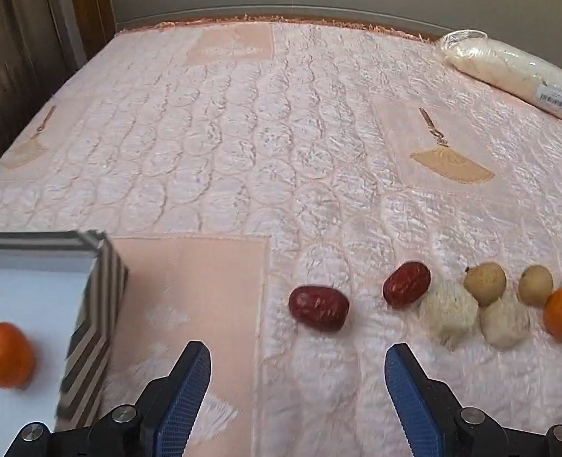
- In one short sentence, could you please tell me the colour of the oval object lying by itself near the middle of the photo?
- It is dark red.
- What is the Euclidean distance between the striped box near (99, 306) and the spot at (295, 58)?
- 0.330 m
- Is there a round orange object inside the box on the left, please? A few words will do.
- Yes, there is one.
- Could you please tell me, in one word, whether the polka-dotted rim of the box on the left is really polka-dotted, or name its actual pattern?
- Striped
